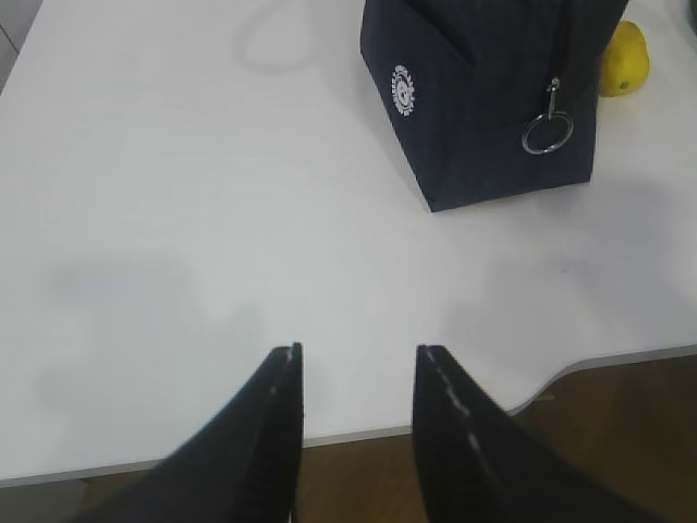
**Question:** Locate the yellow lemon with one point. Answer "not visible" if you can't see it.
**Answer:** column 624, row 60

**Question:** How far off is the navy lunch bag seen at column 490, row 99 from whoever took this picture? Answer "not visible" if you can't see it.
**Answer:** ~302 millimeters

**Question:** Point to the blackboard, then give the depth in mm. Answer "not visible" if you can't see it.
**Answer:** not visible

**Question:** Checking: how far is the spot at pixel column 335, row 130 from my camera right now?
**Answer:** ~471 millimeters

